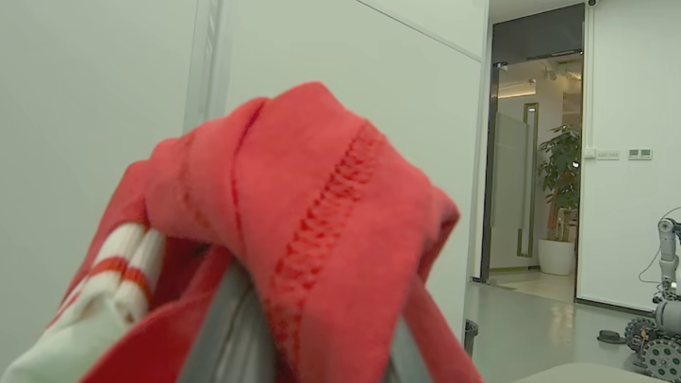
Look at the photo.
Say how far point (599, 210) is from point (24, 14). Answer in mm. 4124 millimetres.
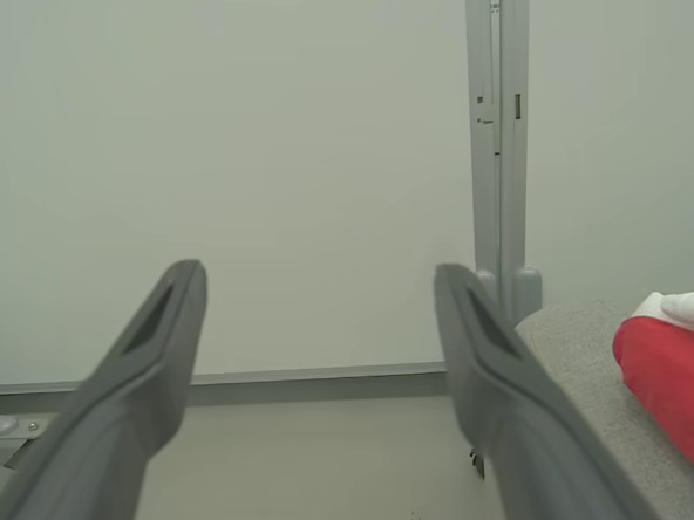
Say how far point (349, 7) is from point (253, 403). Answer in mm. 684 millimetres.
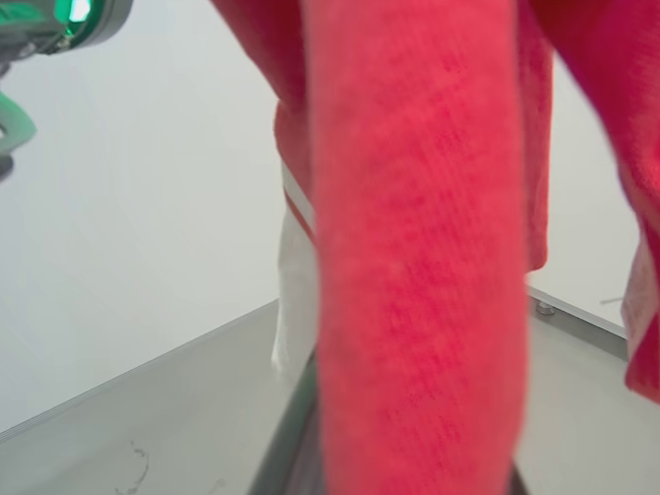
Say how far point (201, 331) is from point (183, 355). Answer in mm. 58 millimetres.
